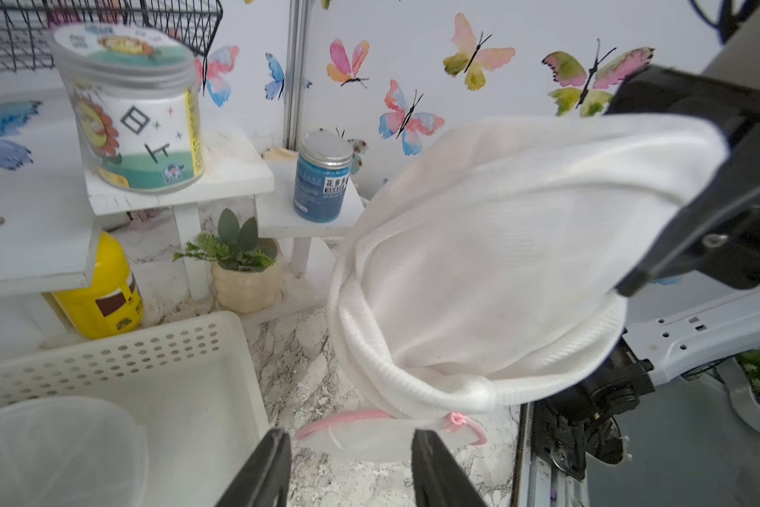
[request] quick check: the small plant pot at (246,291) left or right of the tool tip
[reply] Going by the photo, left.
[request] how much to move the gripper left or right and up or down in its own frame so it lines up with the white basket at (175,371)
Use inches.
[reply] Shift 8.3in to the left and 6.8in down.
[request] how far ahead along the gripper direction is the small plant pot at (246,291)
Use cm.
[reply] Still 28.9cm.
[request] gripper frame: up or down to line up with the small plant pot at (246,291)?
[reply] It's down in the gripper's frame.
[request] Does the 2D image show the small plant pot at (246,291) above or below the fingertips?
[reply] The small plant pot at (246,291) appears above the fingertips in the 2D image.
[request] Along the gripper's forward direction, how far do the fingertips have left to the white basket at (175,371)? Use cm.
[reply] 20.9cm more.
